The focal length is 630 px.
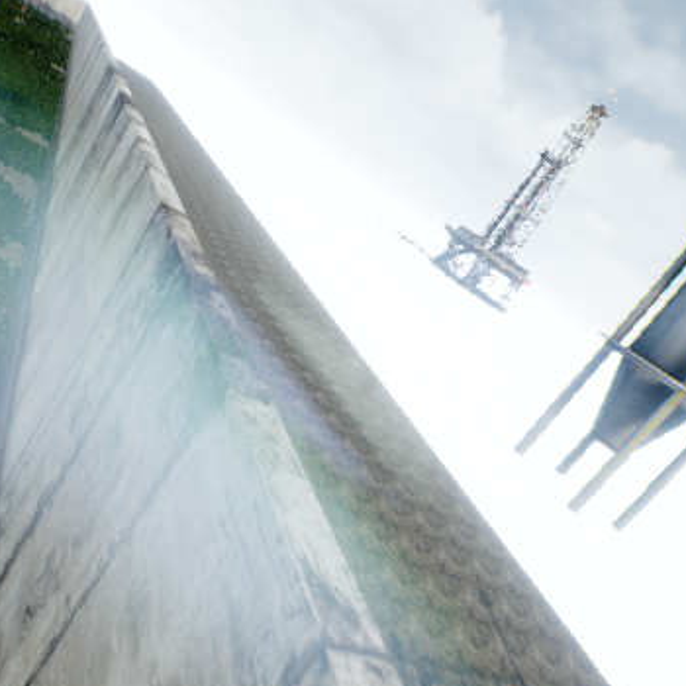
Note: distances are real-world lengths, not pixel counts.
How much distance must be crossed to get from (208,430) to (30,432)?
3.40 m

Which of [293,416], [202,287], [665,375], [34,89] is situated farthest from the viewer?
[34,89]

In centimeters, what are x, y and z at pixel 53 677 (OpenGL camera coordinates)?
(-127, -146, -259)

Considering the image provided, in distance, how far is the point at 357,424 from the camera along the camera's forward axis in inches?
601

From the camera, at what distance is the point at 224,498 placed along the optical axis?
205 centimetres

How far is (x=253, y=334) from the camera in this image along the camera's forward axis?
1642 centimetres

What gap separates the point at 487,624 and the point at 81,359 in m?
8.70

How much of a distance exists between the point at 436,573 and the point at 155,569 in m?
9.59

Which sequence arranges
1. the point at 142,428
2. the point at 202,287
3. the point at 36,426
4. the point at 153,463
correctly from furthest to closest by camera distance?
the point at 36,426, the point at 202,287, the point at 142,428, the point at 153,463

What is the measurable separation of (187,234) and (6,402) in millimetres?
3683

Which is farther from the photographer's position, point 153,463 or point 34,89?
point 34,89

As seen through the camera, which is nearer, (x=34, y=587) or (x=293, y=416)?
(x=34, y=587)

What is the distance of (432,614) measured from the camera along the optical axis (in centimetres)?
969

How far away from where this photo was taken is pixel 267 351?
1586cm

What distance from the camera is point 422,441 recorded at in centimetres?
1727

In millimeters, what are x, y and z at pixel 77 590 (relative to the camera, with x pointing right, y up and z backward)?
(-1235, -1149, -2776)

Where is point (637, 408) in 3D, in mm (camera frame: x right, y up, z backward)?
(9625, -2214, -21276)

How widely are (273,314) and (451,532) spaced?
357 inches

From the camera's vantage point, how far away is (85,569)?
2.80 metres

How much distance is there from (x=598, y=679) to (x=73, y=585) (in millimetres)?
11388

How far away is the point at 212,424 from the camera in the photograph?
235 centimetres

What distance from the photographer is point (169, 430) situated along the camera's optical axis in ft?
8.75

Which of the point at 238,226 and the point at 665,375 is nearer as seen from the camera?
the point at 665,375
